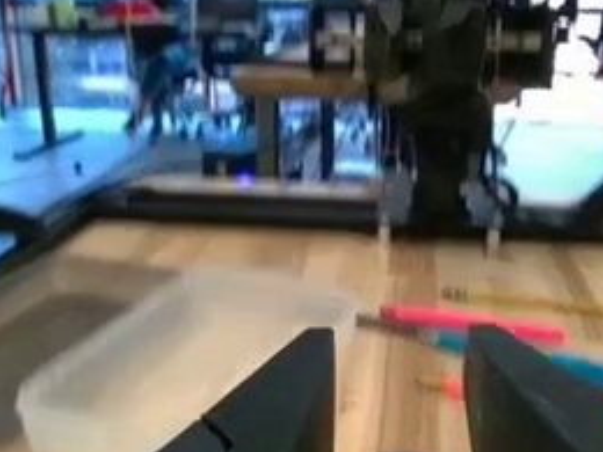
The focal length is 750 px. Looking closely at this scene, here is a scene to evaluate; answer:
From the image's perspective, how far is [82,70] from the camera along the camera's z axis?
447.0 centimetres

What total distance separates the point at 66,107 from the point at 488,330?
4.711 metres

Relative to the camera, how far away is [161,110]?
3.909m

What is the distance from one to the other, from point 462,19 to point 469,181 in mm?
234

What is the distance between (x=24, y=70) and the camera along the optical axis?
14.959 feet

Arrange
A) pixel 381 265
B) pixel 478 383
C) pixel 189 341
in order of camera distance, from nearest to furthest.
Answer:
pixel 478 383 → pixel 189 341 → pixel 381 265

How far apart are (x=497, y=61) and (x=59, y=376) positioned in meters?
0.381

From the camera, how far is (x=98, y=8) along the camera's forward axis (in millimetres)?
4122

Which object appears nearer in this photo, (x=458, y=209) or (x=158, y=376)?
(x=158, y=376)

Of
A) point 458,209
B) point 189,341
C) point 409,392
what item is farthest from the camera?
point 458,209

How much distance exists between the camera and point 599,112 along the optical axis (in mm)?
3397

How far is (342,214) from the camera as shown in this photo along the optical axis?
767mm

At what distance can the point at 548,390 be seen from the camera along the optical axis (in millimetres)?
81

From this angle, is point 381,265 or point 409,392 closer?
point 409,392

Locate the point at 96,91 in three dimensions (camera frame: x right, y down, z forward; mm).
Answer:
(-1204, -792, 4489)

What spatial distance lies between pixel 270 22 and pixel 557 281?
10.630 feet

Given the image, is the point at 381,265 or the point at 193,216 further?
the point at 193,216

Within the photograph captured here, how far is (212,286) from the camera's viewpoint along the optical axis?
0.565 metres

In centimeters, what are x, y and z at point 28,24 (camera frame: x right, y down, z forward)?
(-151.3, -112.3, 425.2)

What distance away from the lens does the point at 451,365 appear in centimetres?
50.1

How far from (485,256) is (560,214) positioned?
4.02 inches

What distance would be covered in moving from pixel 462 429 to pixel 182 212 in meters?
0.439

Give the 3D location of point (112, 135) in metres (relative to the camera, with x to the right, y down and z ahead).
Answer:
(-1.101, -0.528, 4.455)
